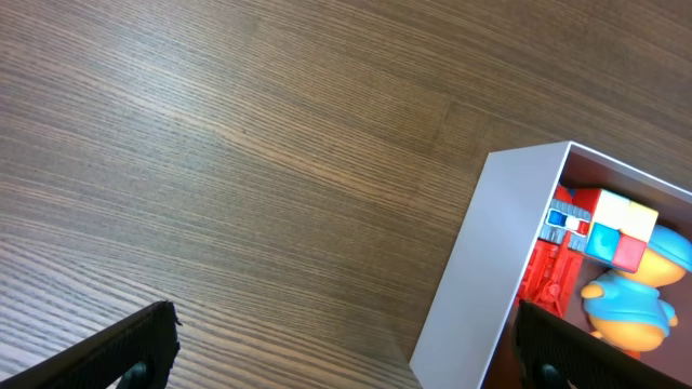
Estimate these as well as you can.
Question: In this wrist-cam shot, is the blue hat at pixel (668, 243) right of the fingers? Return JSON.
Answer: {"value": true}

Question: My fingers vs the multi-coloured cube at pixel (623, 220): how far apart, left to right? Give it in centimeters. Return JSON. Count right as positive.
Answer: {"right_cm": 19.9}

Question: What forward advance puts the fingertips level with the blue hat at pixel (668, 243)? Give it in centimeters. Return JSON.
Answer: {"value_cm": 15.0}

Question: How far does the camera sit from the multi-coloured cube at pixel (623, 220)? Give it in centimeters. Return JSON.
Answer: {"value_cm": 25.0}

